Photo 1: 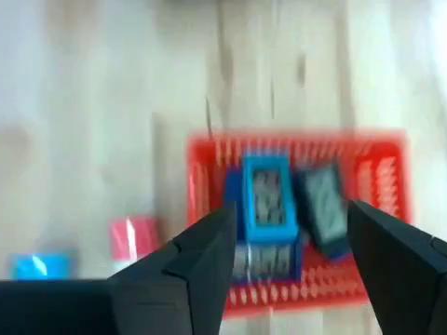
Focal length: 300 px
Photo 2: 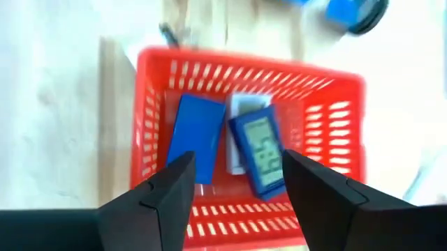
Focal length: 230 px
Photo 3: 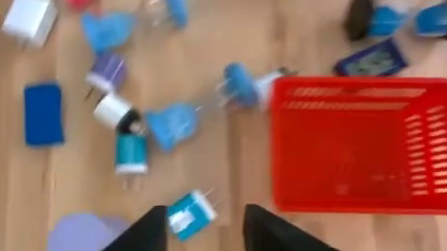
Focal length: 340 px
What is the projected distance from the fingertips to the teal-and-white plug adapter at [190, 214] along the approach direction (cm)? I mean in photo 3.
approximately 16.8 cm
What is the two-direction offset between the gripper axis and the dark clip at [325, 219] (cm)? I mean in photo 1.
2.8 cm to the right, 5.4 cm down
